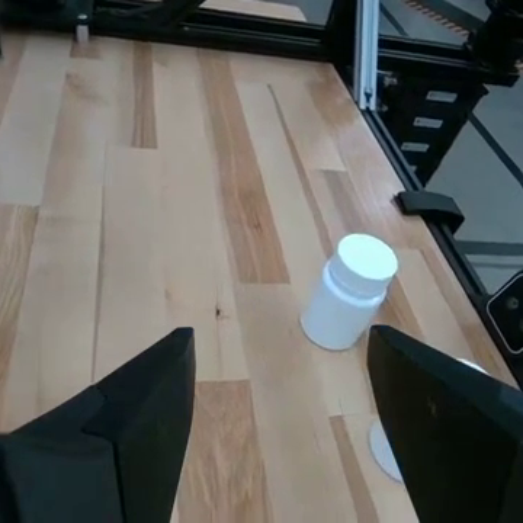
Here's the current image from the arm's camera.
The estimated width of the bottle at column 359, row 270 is 37 mm.
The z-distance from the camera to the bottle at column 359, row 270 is 258 mm.
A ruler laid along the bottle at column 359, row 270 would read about 76 mm.
